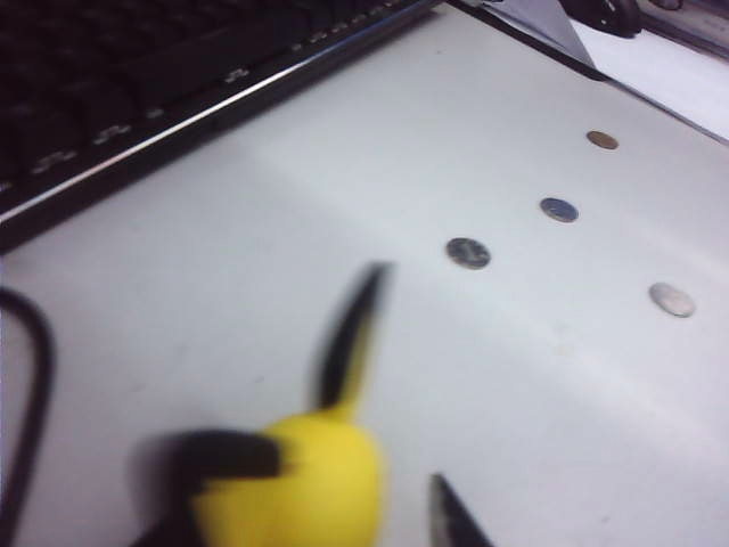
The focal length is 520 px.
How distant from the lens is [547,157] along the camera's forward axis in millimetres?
291

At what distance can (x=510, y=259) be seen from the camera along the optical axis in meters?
0.214

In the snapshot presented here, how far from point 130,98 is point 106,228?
49 mm

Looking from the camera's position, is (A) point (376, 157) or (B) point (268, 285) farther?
(A) point (376, 157)

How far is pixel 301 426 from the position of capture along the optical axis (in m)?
0.082

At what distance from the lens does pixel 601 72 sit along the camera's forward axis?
1.386 ft

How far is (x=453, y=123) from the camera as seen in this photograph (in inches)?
11.70

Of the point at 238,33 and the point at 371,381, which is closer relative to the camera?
the point at 371,381

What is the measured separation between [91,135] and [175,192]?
34 mm

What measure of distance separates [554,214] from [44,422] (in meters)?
0.216

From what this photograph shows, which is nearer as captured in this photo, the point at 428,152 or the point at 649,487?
the point at 649,487

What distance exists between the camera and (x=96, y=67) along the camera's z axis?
0.183 m

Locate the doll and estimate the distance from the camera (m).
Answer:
[325,481], 0.075 m

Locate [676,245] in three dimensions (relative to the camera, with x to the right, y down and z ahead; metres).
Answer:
(0.146, -0.014, 0.252)

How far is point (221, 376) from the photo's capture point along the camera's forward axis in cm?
14.4

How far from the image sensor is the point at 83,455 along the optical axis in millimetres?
121

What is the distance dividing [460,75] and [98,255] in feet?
0.894

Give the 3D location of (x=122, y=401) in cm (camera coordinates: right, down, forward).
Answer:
(-6.4, 3.2, 13.3)
